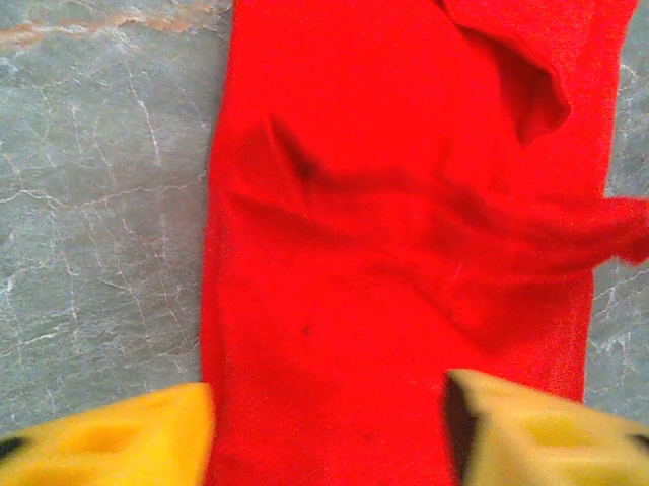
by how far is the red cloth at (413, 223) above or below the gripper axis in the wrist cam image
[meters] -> up by 0.010
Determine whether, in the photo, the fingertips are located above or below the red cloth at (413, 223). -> below
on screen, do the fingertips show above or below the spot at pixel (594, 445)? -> above
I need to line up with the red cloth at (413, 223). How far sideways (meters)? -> right by 0.035
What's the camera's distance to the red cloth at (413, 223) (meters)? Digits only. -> 0.159
